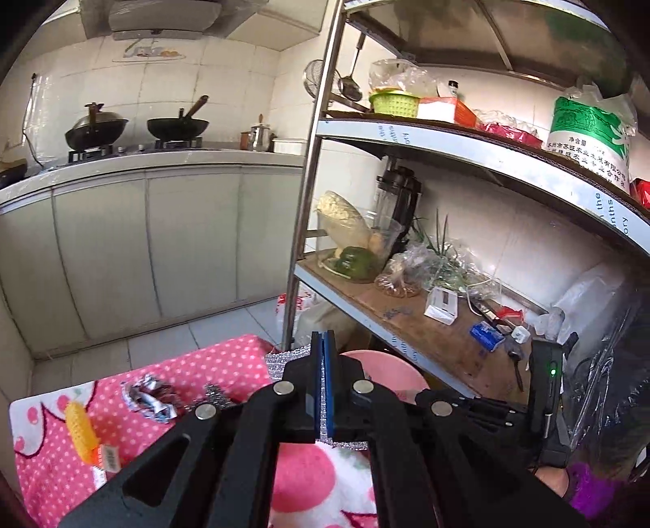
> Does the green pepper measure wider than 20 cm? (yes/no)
no
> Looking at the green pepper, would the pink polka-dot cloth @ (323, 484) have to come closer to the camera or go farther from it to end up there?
farther
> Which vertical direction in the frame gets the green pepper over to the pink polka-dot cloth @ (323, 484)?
down
